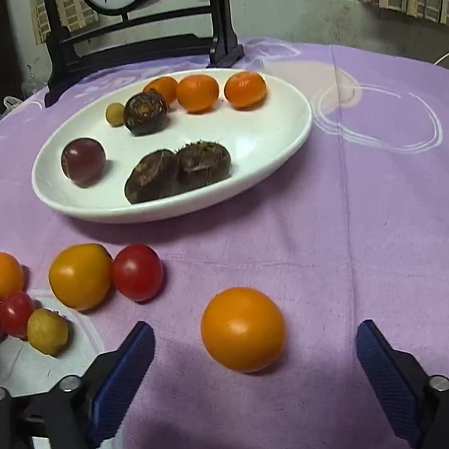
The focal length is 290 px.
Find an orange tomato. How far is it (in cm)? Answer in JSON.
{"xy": [243, 329], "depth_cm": 11.2}
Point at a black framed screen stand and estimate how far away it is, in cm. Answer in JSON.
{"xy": [142, 44], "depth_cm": 37.3}
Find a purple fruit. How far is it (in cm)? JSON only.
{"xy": [83, 160], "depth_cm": 19.1}
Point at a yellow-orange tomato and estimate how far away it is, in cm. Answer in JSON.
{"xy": [81, 276], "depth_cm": 13.5}
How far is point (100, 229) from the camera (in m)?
0.188
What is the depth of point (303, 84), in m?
0.308
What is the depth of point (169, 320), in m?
0.148
